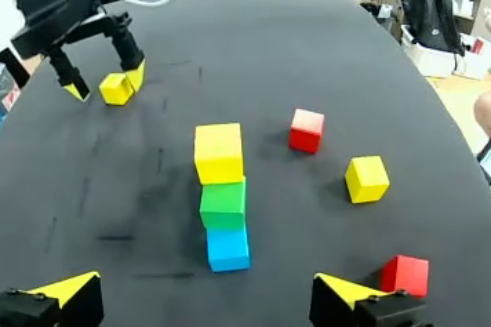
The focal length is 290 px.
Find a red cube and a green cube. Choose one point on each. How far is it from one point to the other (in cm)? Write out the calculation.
Red cube: at (306, 130), depth ≈ 26.0 cm
Green cube: at (224, 200), depth ≈ 19.5 cm
Gap across the image ≈ 10.1 cm
Depth gap = 26.0 − 19.5 = 6.5 cm
Total distance = √(gap across the image² + depth gap²) = √(10.1² + 6.5²) = 12.0 cm
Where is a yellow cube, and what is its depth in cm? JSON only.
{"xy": [367, 182], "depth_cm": 21.8}
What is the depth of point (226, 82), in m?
0.366
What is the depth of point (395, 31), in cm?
146.2
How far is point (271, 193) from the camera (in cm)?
26.1
